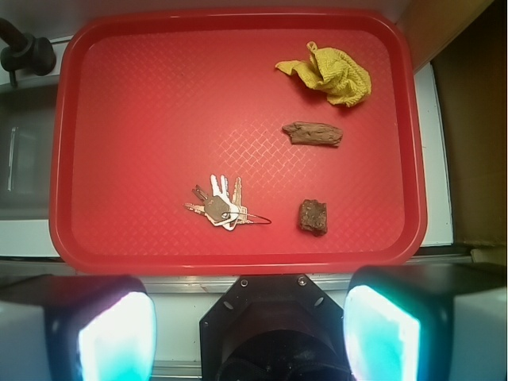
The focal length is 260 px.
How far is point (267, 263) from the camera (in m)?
0.275
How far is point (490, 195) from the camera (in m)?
0.255
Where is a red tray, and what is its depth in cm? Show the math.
Location: (126, 254)
Edges: (54, 145), (419, 141)
Size in pixels = √((419 − 54)² + (145 − 141)²) = 365 px
True size ≈ 41.4 cm
Depth = focal length × true size ÷ size in pixels = 260 × 41.4 ÷ 365 = 29.5 cm
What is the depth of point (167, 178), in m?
0.298
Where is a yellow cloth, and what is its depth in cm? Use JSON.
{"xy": [334, 72], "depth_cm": 26.6}
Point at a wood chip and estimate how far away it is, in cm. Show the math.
Location: (312, 133)
Edges: (283, 131), (342, 136)
Size in pixels = √((342 − 283)² + (136 − 131)²) = 59 px
True size ≈ 6.7 cm
Depth = focal length × true size ÷ size in pixels = 260 × 6.7 ÷ 59 = 29.5 cm
